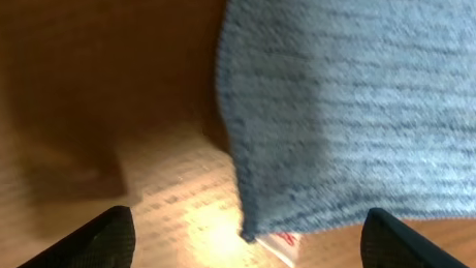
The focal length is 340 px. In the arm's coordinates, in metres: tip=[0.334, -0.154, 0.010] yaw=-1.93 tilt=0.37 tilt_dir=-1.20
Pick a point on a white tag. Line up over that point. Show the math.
White tag: at (280, 243)
Going straight down, the gripper lands at: (226, 193)
Error right in the image ≈ 0.019 m
Error up in the image ≈ -0.021 m
Image right, in the arm's axes = (cos(yaw), sin(yaw)) = (cos(-1.93), sin(-1.93)) = (-0.352, -0.936)
Image up, in the arm's axes = (-sin(yaw), cos(yaw)) = (0.936, -0.352)
Move = error right × image right + error up × image up = 0.019 × (-0.352, -0.936) + (-0.021) × (0.936, -0.352) = (-0.026, -0.010) m
New position = tip + move = (0.334, -0.154) + (-0.026, -0.010) = (0.308, -0.164) m
Length of the move = √((-0.026)² + (-0.010)²) = 0.028 m
Lined up already (within 0.02 m)? 0.028 ≥ 0.02, so no
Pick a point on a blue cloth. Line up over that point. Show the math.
Blue cloth: at (394, 60)
Going straight down, the gripper lands at: (226, 193)
Error right in the image ≈ 0.059 m
Error up in the image ≈ 0.044 m
Image right, in the arm's axes = (cos(yaw), sin(yaw)) = (cos(-1.93), sin(-1.93)) = (-0.352, -0.936)
Image up, in the arm's axes = (-sin(yaw), cos(yaw)) = (0.936, -0.352)
Move = error right × image right + error up × image up = 0.059 × (-0.352, -0.936) + 0.044 × (0.936, -0.352) = (0.020, -0.071) m
New position = tip + move = (0.334, -0.154) + (0.020, -0.071) = (0.354, -0.225) m
Length of the move = √(0.020² + (-0.071)²) = 0.074 m
Lined up already (within 0.02 m)? 0.074 ≥ 0.02, so no
